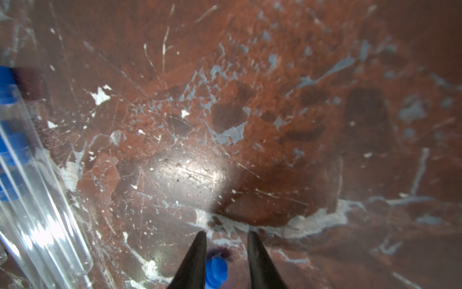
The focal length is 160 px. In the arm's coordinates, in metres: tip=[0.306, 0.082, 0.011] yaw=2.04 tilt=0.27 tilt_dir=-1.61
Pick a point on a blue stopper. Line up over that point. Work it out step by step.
Blue stopper: at (215, 265)
Going straight down, the gripper lands at: (228, 230)
Error right in the image ≈ -0.006 m
Error up in the image ≈ -0.021 m
Image right, in the arm's axes = (cos(yaw), sin(yaw)) = (cos(2.04), sin(2.04)) = (-0.452, 0.892)
Image up, in the arm's axes = (-sin(yaw), cos(yaw)) = (-0.892, -0.452)
Move = error right × image right + error up × image up = -0.006 × (-0.452, 0.892) + (-0.021) × (-0.892, -0.452) = (0.021, 0.004) m
Target = tip + move = (0.306, 0.082) + (0.021, 0.004) = (0.327, 0.086) m
Distance to move = √(0.021² + 0.004²) = 0.021 m
Lined up to begin with (within 0.02 m)? 0.021 ≥ 0.02, so no
